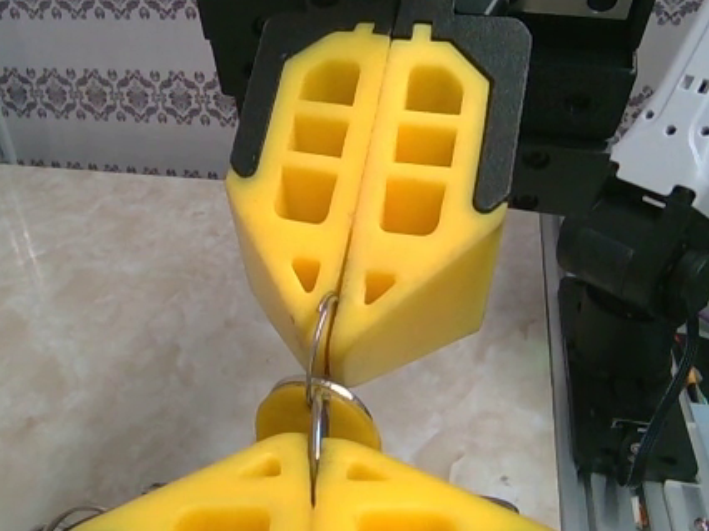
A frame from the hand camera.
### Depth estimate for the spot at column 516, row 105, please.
About 11.9 centimeters.

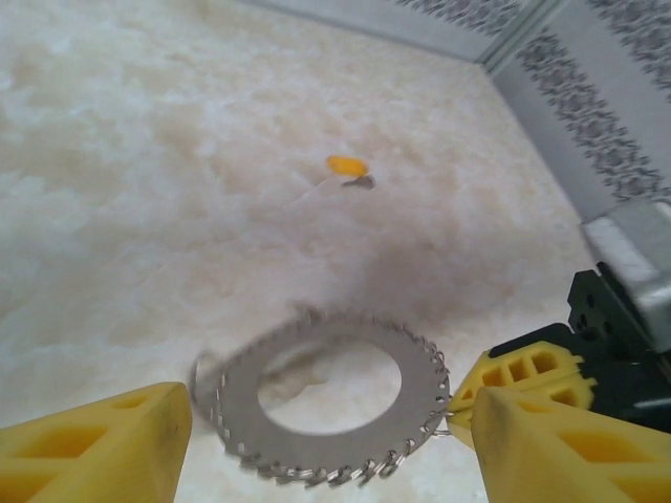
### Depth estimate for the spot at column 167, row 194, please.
About 31.4 centimeters.

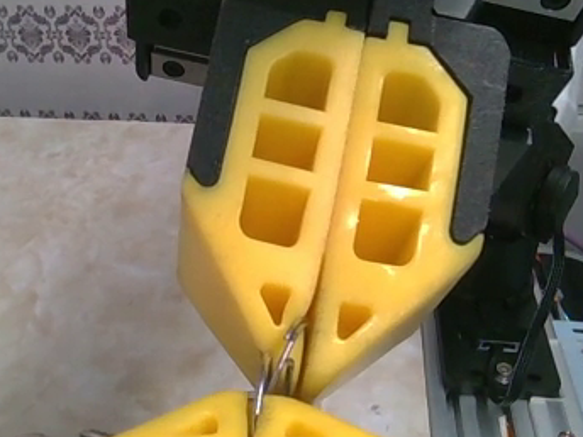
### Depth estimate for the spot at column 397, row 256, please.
About 11.7 centimeters.

